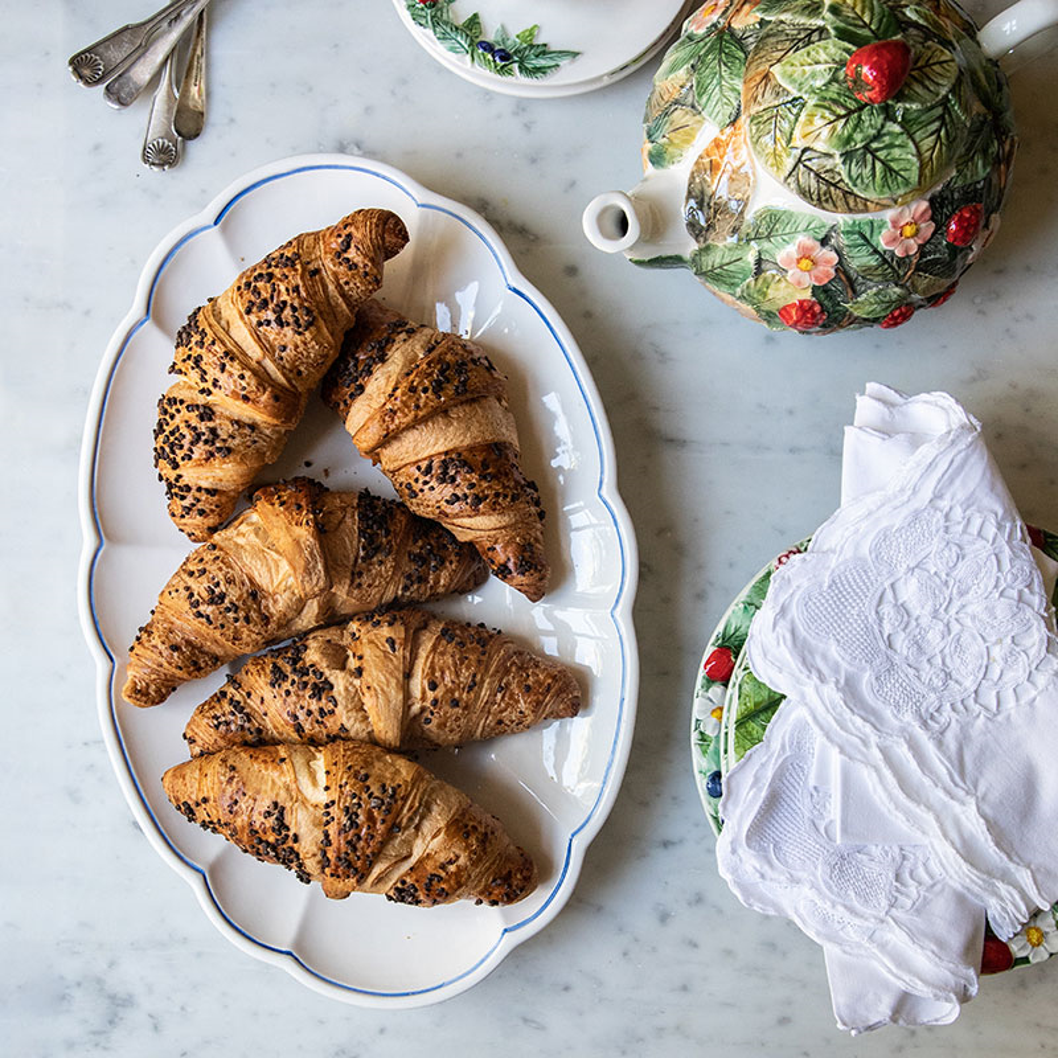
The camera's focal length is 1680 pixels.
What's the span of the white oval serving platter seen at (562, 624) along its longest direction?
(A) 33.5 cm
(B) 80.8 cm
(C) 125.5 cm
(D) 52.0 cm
A
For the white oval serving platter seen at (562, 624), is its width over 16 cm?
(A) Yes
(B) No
A
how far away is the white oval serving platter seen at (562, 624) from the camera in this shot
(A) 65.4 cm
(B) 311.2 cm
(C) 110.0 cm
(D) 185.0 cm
A
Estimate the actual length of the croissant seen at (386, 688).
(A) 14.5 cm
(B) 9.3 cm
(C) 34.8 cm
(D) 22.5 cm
A
